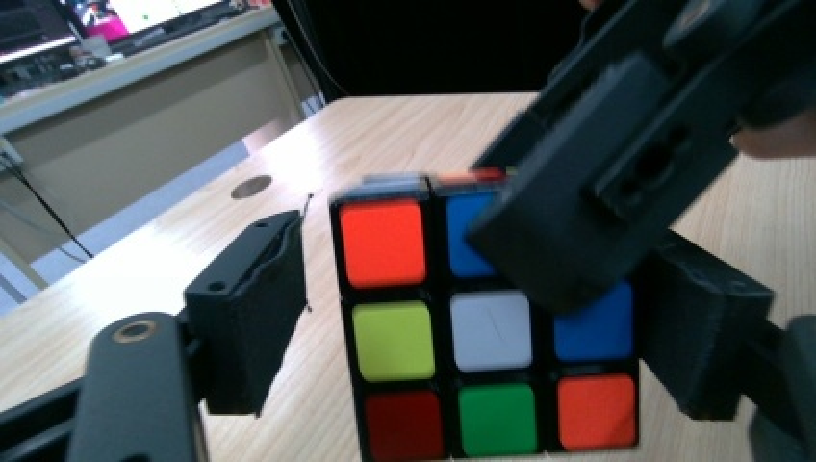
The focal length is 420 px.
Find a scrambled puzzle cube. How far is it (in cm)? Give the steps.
Location: (487, 378)
Edges: (344, 322), (632, 303)
Apparent size = √((632 − 344)² + (322 − 303)²) = 289 px
Actual size ≈ 5.1 cm
Distance from the camera = focal length × actual size ÷ apparent size = 420 × 5.1 ÷ 289 = 7.4 cm
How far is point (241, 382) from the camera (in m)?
0.076
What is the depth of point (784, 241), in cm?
22.8
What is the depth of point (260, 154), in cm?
54.9
